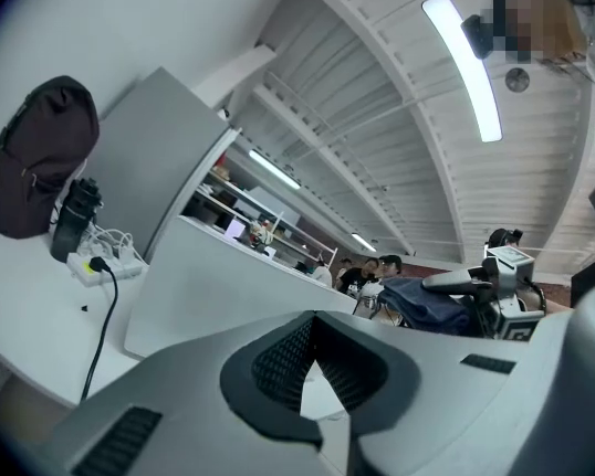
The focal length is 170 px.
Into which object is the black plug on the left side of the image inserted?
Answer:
The white power strip
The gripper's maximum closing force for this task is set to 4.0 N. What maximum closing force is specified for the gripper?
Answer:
4.0 N
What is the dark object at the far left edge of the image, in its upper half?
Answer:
A backpack
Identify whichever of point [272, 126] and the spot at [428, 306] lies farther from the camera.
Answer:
point [272, 126]
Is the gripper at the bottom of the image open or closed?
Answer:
Closed, or nearly so
